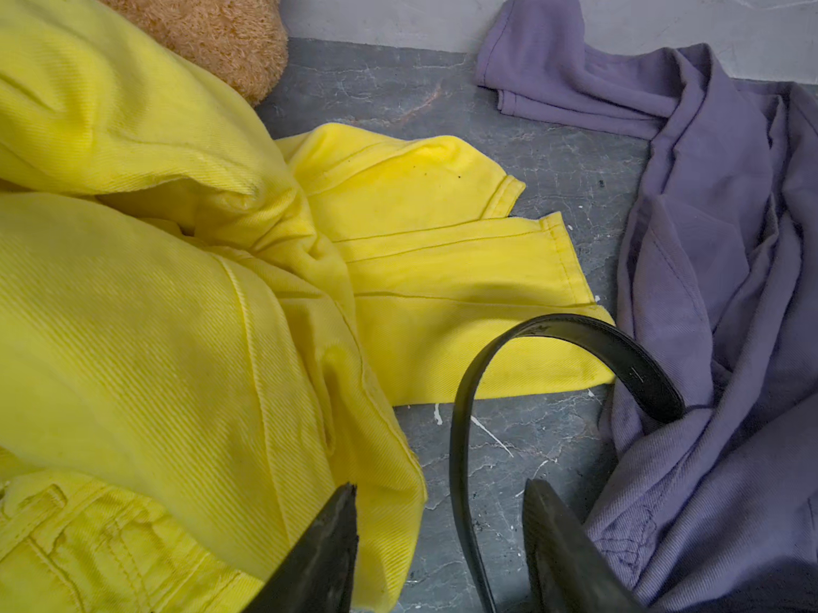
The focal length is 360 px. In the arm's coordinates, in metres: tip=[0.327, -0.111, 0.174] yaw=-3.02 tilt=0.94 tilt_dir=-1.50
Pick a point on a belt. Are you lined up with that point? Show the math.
Belt: at (568, 330)
Spot straight below the gripper: (425, 504)
Offset right in the picture ≈ 0.096 m
Offset up in the picture ≈ 0.101 m
Picture right, in the arm's axes = (cos(yaw), sin(yaw)) = (cos(-3.02), sin(-3.02)) = (-0.993, -0.121)
Picture up, in the arm's axes = (-sin(yaw), cos(yaw)) = (0.121, -0.993)
Move = offset right × picture right + offset up × picture up = 0.096 × (-0.993, -0.121) + 0.101 × (0.121, -0.993) = (-0.083, -0.112) m
Target = tip + move = (0.327, -0.111) + (-0.083, -0.112) = (0.244, -0.223) m
Distance to move = √((-0.083)² + (-0.112)²) = 0.139 m
Lined up (within 0.02 m)? 0.139 ≥ 0.02, so no
